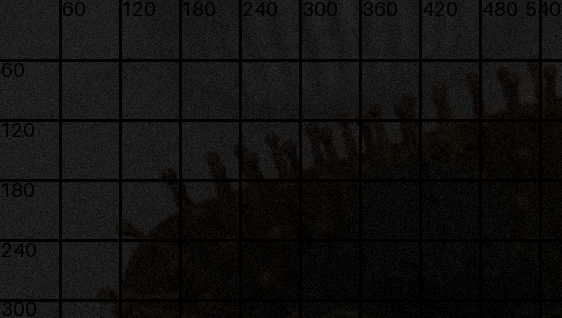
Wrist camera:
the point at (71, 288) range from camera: 164 mm.
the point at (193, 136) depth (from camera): 190 mm.
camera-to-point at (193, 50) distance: 182 mm.
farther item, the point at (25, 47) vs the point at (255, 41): The point at (25, 47).
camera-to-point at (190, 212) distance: 129 mm.
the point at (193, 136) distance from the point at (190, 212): 63 mm.
